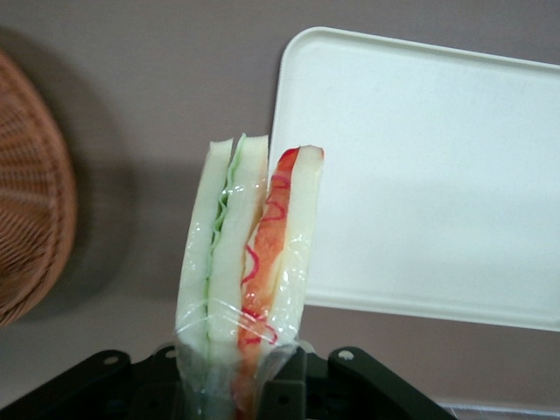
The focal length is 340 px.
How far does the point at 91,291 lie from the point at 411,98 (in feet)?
1.258

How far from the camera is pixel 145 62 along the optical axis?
0.309 m

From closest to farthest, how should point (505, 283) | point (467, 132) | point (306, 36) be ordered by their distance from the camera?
point (306, 36) < point (467, 132) < point (505, 283)

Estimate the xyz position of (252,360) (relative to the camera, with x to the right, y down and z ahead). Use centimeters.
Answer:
(-1.0, 4.6, 10.7)

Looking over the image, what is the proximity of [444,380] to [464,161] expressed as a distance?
0.260 meters

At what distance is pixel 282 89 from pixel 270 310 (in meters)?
0.247

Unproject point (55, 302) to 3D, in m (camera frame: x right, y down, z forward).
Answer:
(-0.246, 0.095, 0.365)

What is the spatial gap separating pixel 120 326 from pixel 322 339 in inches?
8.92

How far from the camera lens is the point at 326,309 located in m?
0.375

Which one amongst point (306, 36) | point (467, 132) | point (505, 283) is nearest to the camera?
point (306, 36)

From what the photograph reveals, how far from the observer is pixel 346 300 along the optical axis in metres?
0.372

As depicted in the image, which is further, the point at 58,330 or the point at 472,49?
the point at 58,330

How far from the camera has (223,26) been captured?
30.4cm

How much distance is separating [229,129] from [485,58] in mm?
247

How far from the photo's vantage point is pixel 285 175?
0.479 feet

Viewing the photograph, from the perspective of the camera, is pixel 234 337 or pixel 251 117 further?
pixel 251 117

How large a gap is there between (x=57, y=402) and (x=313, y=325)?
1.030 ft

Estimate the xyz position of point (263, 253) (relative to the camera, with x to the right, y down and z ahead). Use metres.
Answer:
(-0.007, 0.014, 0.126)

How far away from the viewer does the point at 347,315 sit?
378 millimetres

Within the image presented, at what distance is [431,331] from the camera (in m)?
0.385

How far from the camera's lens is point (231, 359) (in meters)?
0.107

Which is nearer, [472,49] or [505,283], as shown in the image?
[472,49]

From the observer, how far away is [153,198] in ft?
1.117
